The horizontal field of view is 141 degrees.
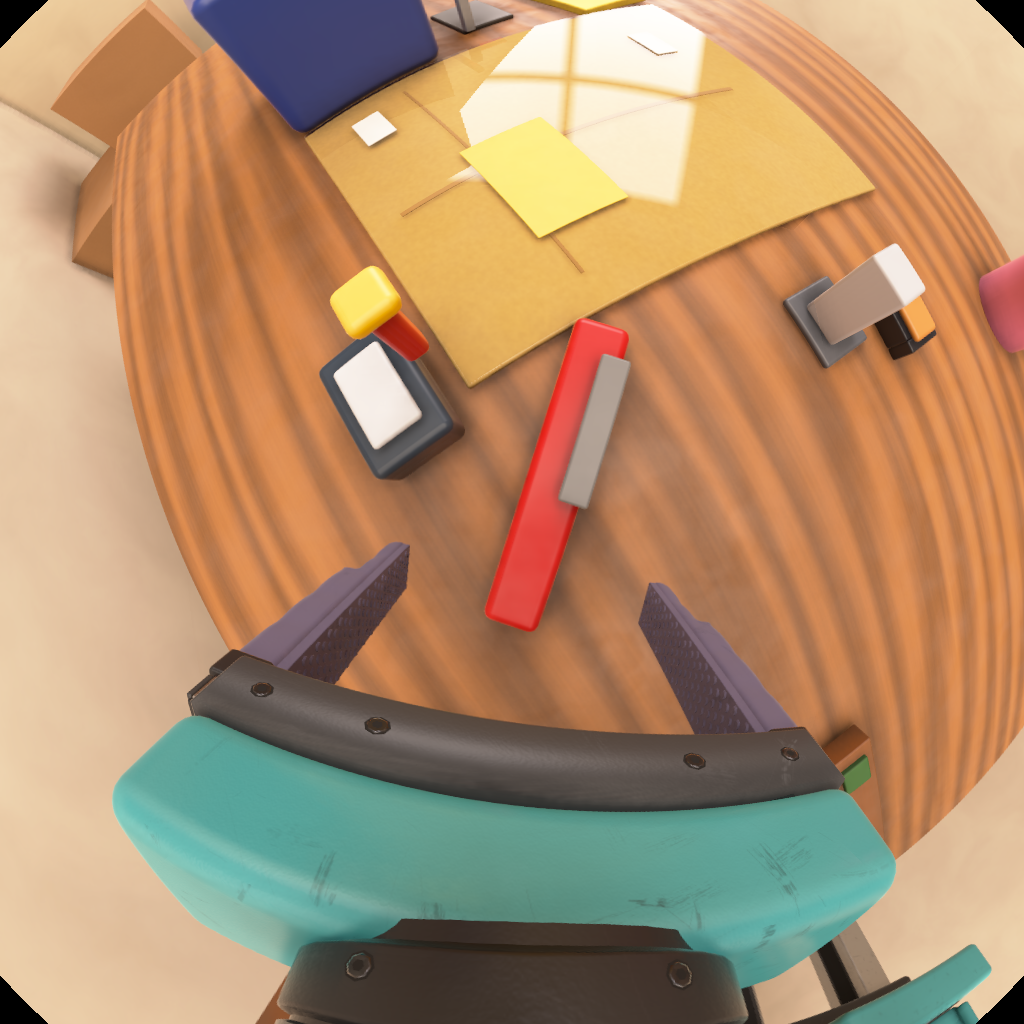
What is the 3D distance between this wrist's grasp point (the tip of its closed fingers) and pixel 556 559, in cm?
4.7

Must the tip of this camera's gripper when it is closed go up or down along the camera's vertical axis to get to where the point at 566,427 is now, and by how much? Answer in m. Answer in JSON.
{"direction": "up", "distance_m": 0.087}

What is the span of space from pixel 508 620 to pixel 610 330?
0.623ft

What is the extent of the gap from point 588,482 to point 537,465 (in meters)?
0.033

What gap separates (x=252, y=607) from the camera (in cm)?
30.3

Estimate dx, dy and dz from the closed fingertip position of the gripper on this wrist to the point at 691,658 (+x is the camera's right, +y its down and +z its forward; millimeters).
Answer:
(58, 16, -68)

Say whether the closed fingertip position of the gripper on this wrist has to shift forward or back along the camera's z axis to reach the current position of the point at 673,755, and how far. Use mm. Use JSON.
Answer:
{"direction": "back", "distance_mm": 140}

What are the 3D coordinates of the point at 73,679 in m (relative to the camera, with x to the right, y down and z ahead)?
(-0.725, 0.277, 0.368)

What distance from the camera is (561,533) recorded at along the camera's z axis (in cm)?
24.5

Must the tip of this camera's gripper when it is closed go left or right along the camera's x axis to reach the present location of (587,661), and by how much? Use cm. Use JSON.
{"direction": "right", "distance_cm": 4.4}

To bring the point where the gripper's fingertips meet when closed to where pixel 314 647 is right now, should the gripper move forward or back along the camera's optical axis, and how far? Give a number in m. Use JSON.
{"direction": "back", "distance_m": 0.101}

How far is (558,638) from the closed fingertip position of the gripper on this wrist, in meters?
0.087

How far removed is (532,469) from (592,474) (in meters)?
0.037

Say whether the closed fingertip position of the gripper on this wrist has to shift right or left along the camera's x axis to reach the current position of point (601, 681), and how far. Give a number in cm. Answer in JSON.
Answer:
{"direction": "right", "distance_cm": 5.5}

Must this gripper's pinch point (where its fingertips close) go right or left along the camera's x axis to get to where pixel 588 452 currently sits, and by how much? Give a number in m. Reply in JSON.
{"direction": "right", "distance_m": 0.035}

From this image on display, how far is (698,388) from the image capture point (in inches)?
9.91

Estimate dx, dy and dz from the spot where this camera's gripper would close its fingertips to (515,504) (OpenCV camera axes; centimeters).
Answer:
(-0.5, -4.2, 6.6)

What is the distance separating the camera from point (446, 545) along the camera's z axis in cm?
27.8

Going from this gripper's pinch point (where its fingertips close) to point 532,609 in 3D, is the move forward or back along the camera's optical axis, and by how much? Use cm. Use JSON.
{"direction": "forward", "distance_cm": 4.5}

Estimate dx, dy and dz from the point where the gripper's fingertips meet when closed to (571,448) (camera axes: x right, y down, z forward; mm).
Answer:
(27, -75, 36)
